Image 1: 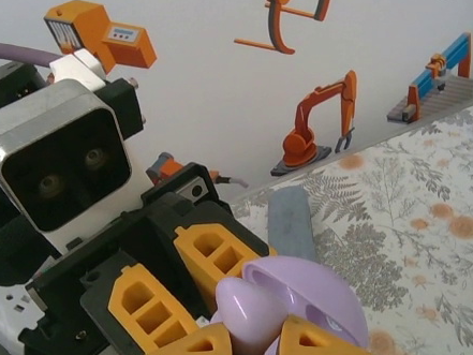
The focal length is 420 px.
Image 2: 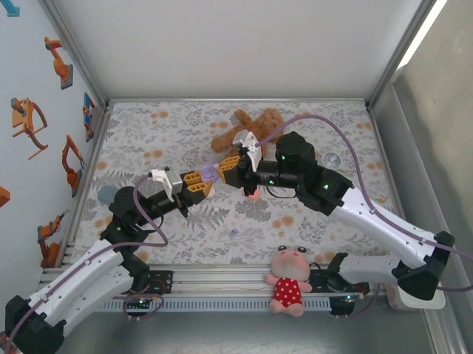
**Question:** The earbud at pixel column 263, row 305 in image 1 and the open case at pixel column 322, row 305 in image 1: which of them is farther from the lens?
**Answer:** the open case

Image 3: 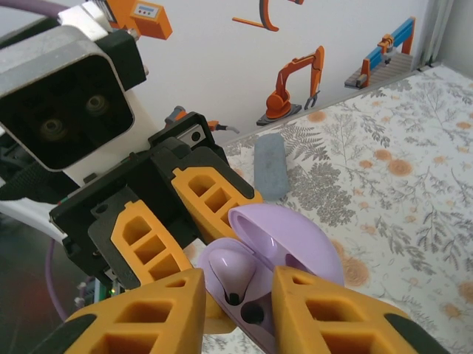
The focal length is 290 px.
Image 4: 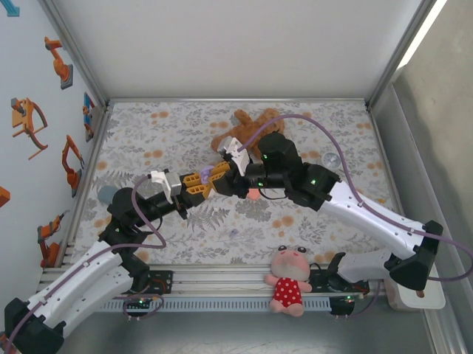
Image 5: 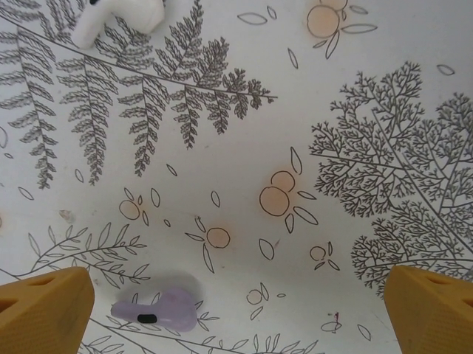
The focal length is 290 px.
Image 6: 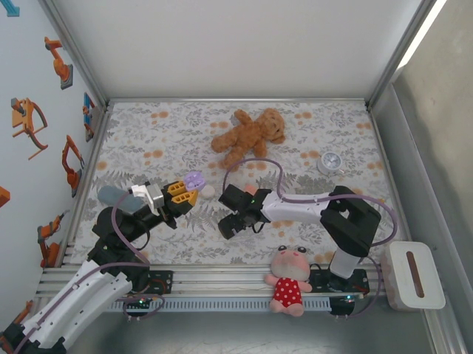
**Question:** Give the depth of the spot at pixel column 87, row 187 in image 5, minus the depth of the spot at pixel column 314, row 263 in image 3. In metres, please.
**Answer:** 0.021 m

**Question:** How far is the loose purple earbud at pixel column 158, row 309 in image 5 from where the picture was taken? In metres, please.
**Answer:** 0.108 m

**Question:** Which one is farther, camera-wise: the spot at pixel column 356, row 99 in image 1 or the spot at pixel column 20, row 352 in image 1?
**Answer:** the spot at pixel column 356, row 99 in image 1

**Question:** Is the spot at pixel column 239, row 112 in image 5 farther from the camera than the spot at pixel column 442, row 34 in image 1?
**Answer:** nope

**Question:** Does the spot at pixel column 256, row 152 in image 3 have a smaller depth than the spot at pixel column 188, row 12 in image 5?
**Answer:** nope

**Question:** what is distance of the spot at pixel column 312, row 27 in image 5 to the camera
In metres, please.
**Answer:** 0.091 m

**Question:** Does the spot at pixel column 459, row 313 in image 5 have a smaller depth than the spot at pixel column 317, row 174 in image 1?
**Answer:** yep

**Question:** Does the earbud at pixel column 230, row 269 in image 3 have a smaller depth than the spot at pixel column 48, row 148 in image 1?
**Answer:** yep

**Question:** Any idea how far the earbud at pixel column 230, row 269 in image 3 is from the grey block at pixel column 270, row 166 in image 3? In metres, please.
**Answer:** 0.452 m

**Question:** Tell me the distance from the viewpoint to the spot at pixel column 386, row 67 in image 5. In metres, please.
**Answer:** 0.091 m

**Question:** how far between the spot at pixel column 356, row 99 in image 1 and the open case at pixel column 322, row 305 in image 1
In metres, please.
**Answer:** 0.695 m

